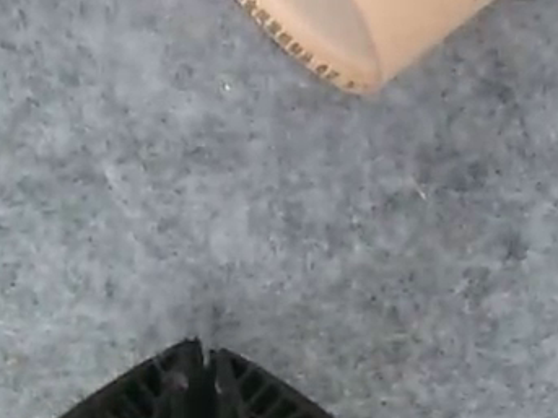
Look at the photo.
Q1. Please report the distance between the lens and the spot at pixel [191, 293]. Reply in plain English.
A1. 5.3 inches or so.

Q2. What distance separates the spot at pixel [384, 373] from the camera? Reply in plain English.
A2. The spot at pixel [384, 373] sits about 5.5 inches away.

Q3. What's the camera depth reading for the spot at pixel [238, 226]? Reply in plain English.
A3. 5.4 inches from the camera.

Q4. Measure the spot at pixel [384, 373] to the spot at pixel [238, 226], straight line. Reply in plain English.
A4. Somewhere around 1.6 inches.

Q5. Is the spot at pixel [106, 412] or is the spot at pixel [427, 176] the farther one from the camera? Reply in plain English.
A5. My answer is the spot at pixel [427, 176].

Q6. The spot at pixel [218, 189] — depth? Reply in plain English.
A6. Around 5.4 inches.

